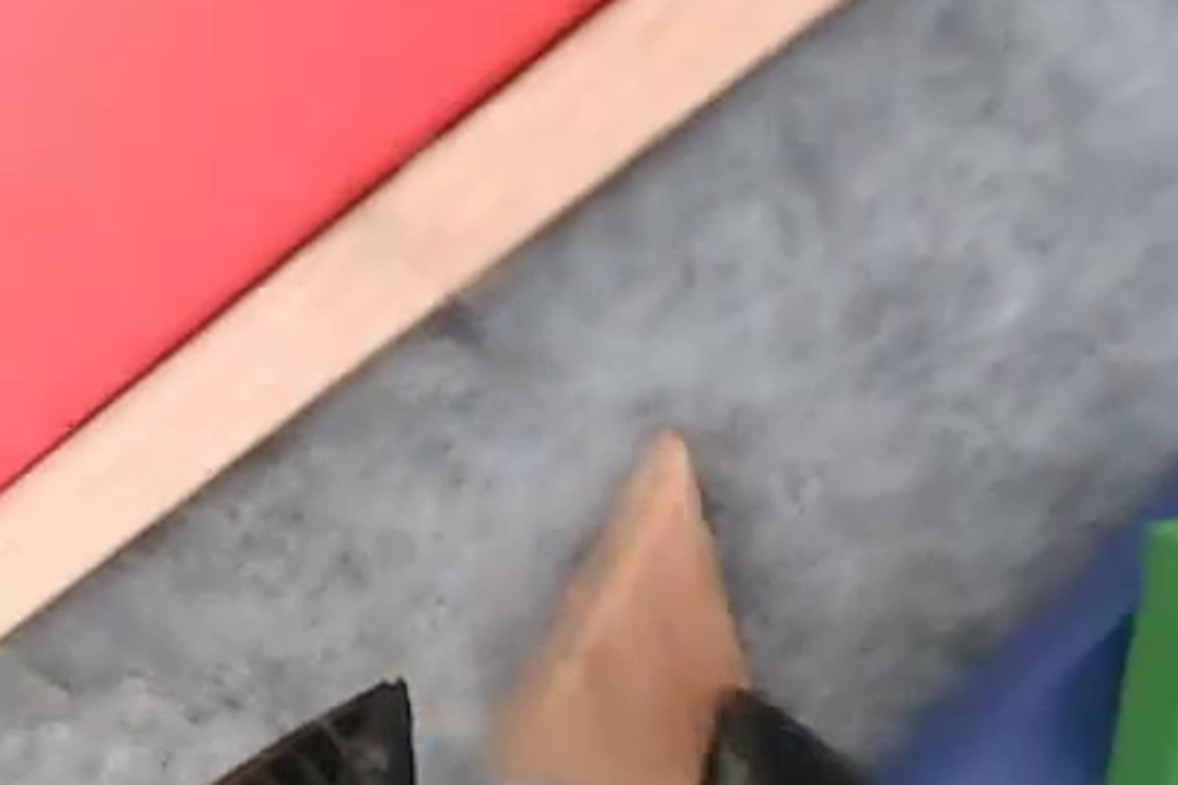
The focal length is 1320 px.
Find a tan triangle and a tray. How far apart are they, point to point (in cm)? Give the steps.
Tan triangle: pixel (626, 649), depth: about 12.0 cm
Tray: pixel (344, 289), depth: about 10.4 cm
Gap in the image plane: about 3.9 cm
Depth gap = 12.0 - 10.4 = 1.6 cm
Straight-line distance = sqrt(gap in the image plane^2 + depth gap^2) = sqrt(3.9^2 + 1.6^2) = 4.2 cm
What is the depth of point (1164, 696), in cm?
10.8
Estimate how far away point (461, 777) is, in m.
0.136
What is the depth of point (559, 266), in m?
0.112
